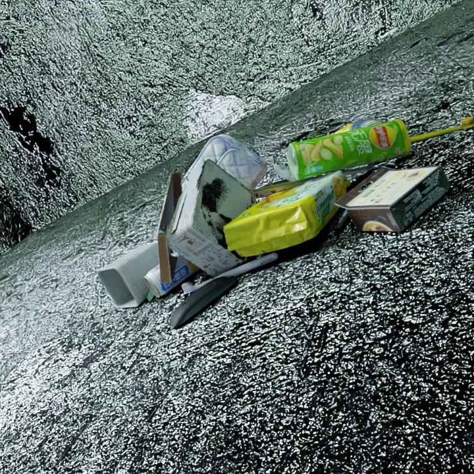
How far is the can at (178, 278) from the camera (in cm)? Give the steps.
Edge pixels: (148, 298), (194, 264)
Actual span across the line of sight ≈ 10.9 cm
Span in the image = √((194 − 148)² + (298 − 264)²) = 57 px
Focal length ≈ 600 px
Distance = focal length × actual span ÷ span in the image = 600 × 10.9 ÷ 57 = 114.7 cm
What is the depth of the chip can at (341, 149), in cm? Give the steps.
Edge pixels: (287, 163), (409, 135)
Actual span across the line of sight ≈ 23.0 cm
Span in the image = √((409 − 287)² + (163 − 135)²) = 125 px
Distance = focal length × actual span ÷ span in the image = 600 × 23.0 ÷ 125 = 110.4 cm
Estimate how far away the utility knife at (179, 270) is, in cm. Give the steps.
Edge pixels: (186, 259), (149, 300)
Actual span across the line of sight ≈ 11.0 cm
Span in the image = √((186 − 149)² + (300 − 259)²) = 55 px
Distance = focal length × actual span ÷ span in the image = 600 × 11.0 ÷ 55 = 120.0 cm
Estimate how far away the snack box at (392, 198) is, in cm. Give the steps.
Edge pixels: (356, 229), (438, 165)
Actual span across the line of sight ≈ 15.3 cm
Span in the image = √((438 − 356)² + (229 − 165)²) = 104 px
Distance = focal length × actual span ÷ span in the image = 600 × 15.3 ÷ 104 = 88.3 cm
